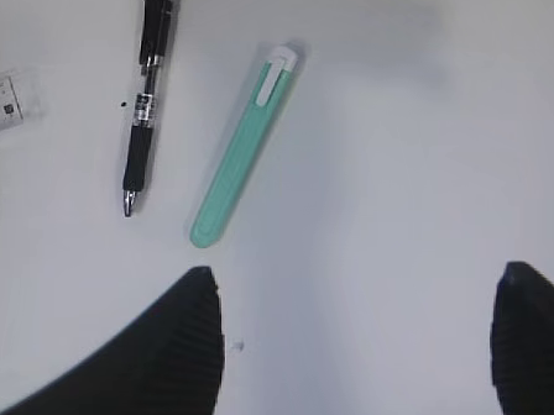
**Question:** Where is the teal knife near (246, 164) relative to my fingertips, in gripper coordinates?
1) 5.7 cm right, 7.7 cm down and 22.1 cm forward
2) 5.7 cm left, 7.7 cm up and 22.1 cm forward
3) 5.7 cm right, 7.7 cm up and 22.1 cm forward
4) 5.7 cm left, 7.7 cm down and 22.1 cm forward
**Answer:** 4

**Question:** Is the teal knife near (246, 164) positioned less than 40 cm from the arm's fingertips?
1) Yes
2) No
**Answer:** 1

